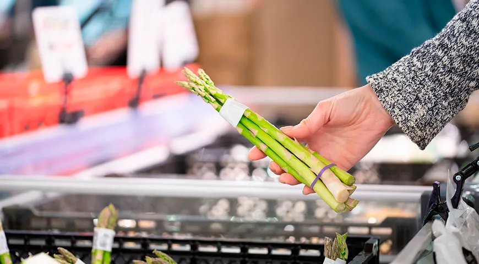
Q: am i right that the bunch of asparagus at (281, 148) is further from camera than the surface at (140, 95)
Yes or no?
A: no
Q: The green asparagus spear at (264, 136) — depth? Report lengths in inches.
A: Maybe 36.2 in.
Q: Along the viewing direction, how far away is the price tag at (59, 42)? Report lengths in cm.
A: It's roughly 158.4 cm from the lens.
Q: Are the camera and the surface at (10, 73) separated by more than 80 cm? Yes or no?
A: yes
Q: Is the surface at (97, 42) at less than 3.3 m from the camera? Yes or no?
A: yes
